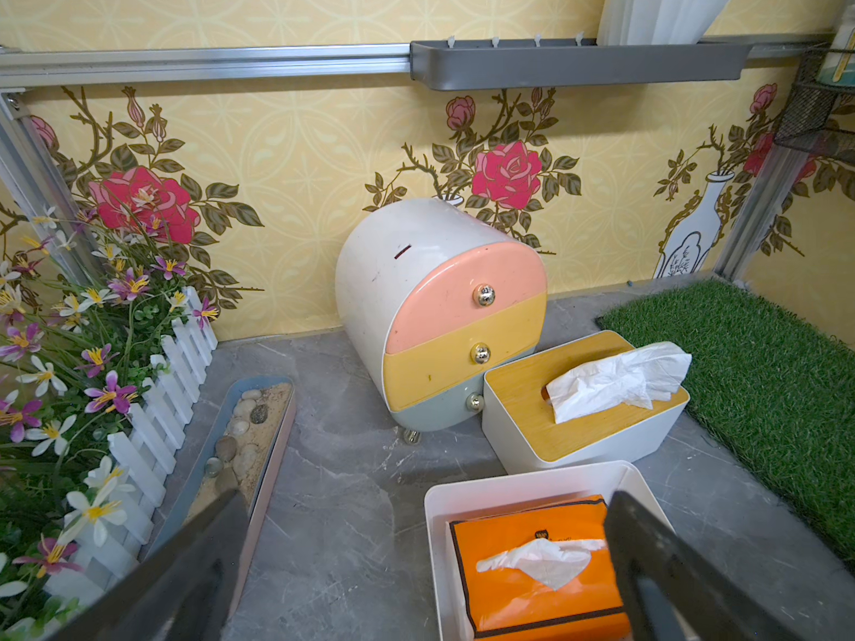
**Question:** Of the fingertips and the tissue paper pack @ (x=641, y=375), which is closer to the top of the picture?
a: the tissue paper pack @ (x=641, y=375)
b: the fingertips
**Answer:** a: the tissue paper pack @ (x=641, y=375)

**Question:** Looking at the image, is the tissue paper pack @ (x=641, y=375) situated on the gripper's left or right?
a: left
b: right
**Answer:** b: right

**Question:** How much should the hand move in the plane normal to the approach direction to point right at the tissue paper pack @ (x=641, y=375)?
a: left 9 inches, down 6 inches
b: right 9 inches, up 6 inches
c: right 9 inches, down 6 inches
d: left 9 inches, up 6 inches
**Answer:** c: right 9 inches, down 6 inches

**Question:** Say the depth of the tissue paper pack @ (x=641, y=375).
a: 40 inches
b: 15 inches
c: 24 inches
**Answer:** b: 15 inches

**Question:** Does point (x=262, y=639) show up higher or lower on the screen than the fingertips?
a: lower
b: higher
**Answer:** a: lower

